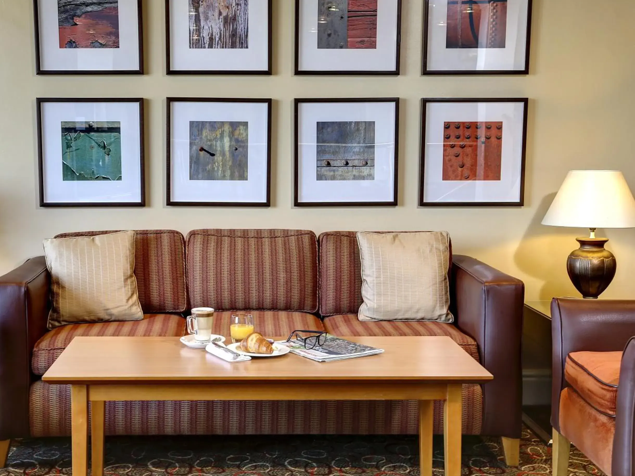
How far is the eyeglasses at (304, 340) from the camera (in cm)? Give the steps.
Opposite edges: (287, 337), (325, 340)
True size ≈ 13.8 cm
Size in pixels = √((325 − 287)² + (340 − 337)²) = 38 px
Focal length ≈ 660 px
Distance = focal length × true size / size in pixels = 660 × 13.8 / 38 = 239.7 cm
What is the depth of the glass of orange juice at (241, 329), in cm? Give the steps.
Opposite edges: (239, 312), (239, 341)
True size ≈ 10.3 cm
Size in pixels = 341 − 312 = 29 px
Distance = focal length × true size / size in pixels = 660 × 10.3 / 29 = 234.4 cm
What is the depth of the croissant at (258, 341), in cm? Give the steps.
Opposite edges: (239, 344), (273, 349)
True size ≈ 11.3 cm
Size in pixels = √((273 − 239)² + (349 − 344)²) = 34 px
Distance = focal length × true size / size in pixels = 660 × 11.3 / 34 = 219.4 cm
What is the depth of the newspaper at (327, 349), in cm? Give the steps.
Opposite edges: (282, 343), (383, 351)
True size ≈ 34.3 cm
Size in pixels = √((383 − 282)² + (351 − 343)²) = 101 px
Distance = focal length × true size / size in pixels = 660 × 34.3 / 101 = 224.1 cm
